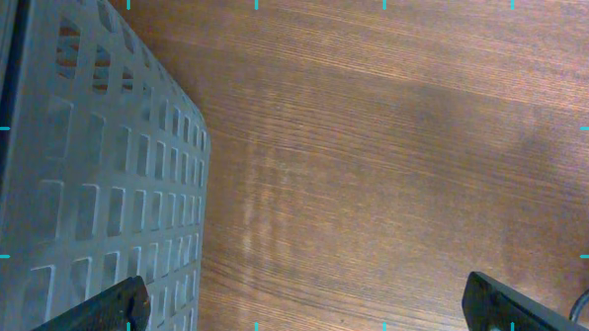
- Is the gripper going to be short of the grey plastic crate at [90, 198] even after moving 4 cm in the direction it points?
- Yes
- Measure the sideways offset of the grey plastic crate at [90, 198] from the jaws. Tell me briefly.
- Best guess: 10.7 cm left.
